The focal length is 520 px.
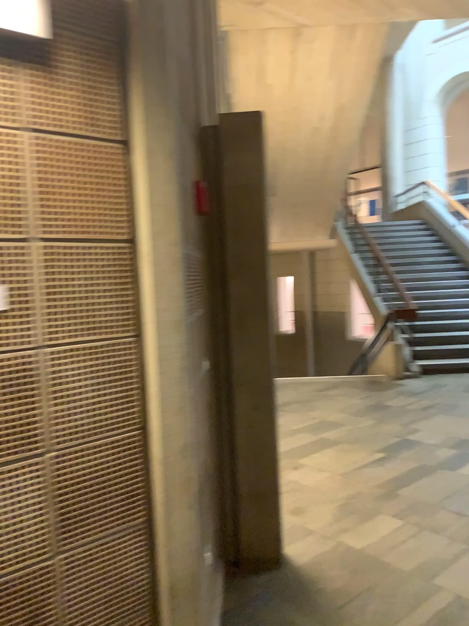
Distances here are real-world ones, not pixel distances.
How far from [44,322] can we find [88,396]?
218 millimetres

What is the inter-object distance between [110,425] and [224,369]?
1287mm

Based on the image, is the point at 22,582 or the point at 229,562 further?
the point at 229,562

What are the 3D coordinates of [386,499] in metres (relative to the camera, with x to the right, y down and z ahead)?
(0.97, 1.20, 3.33)

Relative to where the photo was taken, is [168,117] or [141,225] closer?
[141,225]

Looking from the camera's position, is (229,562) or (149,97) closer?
(149,97)

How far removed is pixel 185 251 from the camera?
2221mm

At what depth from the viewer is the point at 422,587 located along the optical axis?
2389 millimetres

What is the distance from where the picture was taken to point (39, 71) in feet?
4.00

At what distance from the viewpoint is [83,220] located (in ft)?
4.25

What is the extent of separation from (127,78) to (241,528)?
2147 mm

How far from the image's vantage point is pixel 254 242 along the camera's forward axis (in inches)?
99.7

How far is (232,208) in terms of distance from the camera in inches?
99.3

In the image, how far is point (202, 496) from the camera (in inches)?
80.9

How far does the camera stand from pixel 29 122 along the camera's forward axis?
47.6 inches

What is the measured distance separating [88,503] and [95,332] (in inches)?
17.0

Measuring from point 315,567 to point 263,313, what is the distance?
130cm

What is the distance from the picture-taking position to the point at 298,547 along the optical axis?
2.78m

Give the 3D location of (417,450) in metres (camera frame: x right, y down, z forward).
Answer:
(1.47, 1.12, 4.19)

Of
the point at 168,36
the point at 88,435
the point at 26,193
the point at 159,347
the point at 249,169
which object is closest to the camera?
the point at 26,193

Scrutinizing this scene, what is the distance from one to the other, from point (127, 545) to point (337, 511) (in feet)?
6.92

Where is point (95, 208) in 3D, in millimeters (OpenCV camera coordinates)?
(-356, -262, 1316)

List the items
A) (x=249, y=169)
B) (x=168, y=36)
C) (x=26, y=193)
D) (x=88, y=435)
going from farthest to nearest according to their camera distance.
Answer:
1. (x=249, y=169)
2. (x=168, y=36)
3. (x=88, y=435)
4. (x=26, y=193)
